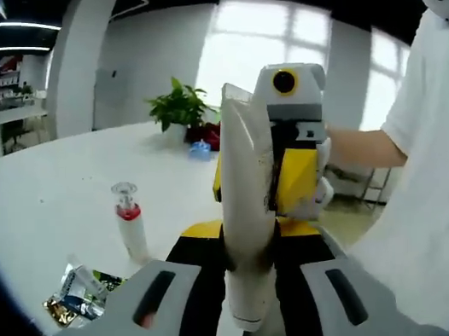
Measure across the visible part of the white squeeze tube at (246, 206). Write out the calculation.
Physical size ≈ 2.1 cm
Endpoints: (223, 208), (268, 206)
Size in pixels = sqrt((268 - 223)^2 + (208 - 206)^2) = 45 px
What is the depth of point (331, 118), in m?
2.09
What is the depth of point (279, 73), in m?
0.18
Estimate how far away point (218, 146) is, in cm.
102.9
